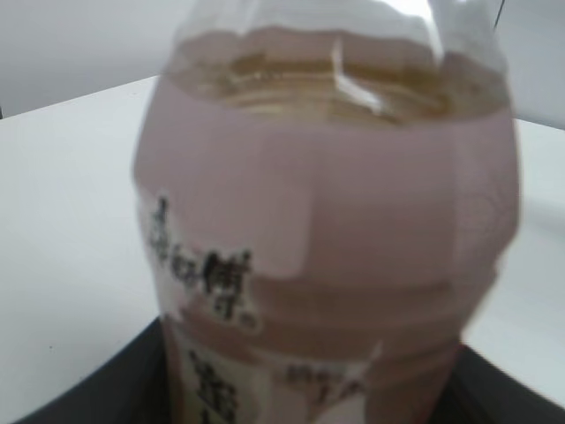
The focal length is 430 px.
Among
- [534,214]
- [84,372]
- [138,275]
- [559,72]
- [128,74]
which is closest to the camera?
[84,372]

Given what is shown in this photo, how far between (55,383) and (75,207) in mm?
156

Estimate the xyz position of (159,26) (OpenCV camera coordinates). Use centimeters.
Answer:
(-19.0, -26.4, 67.6)

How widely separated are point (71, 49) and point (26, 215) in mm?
358

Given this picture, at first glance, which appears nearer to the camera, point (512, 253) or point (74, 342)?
point (74, 342)

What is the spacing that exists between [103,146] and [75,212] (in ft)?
0.373

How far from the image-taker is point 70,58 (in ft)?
1.941

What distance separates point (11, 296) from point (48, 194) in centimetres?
11.2

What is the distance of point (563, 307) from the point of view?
11.24 inches

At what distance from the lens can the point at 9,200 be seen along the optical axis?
33.2cm

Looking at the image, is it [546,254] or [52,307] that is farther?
[546,254]

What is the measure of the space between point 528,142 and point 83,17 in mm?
587

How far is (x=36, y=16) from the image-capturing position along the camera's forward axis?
1.762 feet

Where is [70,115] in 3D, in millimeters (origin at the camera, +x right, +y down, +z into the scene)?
(-230, -89, 474)

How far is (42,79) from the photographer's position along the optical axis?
1.875 feet

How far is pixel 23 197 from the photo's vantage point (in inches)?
13.27

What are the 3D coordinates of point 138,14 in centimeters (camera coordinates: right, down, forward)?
(-21.1, -26.8, 64.2)

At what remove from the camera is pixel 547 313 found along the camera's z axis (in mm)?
280

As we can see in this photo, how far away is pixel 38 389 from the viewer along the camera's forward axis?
0.671ft

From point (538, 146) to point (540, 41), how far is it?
0.415 feet

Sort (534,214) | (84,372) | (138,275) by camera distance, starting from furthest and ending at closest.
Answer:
(534,214) → (138,275) → (84,372)

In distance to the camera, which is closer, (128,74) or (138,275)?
(138,275)

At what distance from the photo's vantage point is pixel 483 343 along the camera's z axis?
25.5cm
